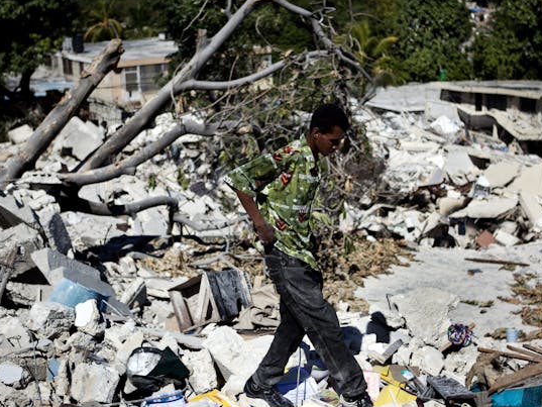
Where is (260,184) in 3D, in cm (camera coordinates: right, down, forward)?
(-5, -10, 357)

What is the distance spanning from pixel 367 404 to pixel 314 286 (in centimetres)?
69

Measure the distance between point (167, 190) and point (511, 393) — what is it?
23.9ft

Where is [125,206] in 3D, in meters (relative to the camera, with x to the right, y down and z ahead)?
(-1.48, 0.03, 7.09)

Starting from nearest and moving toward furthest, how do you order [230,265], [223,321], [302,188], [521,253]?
[302,188], [223,321], [230,265], [521,253]

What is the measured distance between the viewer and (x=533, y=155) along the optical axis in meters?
15.7

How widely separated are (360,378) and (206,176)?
763 centimetres

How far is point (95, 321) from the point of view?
458 centimetres

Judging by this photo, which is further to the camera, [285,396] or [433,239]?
[433,239]

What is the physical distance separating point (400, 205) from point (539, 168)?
2395 millimetres

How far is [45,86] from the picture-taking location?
28.0m

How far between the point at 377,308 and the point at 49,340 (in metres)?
2.56

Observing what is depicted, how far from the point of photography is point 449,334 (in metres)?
4.76

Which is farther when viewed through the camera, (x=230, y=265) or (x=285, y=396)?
(x=230, y=265)

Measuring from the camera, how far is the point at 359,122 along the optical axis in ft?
26.8

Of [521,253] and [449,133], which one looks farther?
[449,133]

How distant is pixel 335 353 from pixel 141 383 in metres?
1.12

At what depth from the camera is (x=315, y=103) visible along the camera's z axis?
7.78m

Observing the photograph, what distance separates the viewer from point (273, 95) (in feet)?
26.6

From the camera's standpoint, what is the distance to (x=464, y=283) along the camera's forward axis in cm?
687

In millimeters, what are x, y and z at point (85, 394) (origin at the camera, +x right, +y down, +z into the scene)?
(-1017, 1045, 3853)

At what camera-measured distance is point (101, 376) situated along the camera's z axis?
3895mm

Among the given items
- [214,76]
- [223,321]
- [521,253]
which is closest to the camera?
[223,321]
